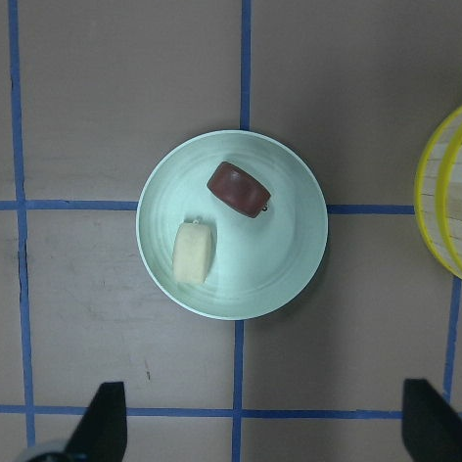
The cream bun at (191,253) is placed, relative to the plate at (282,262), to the left in this shot.
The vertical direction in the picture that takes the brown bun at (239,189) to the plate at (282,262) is down.
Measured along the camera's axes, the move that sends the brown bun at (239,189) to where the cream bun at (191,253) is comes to 0.048 m left, 0.064 m down and 0.008 m forward.
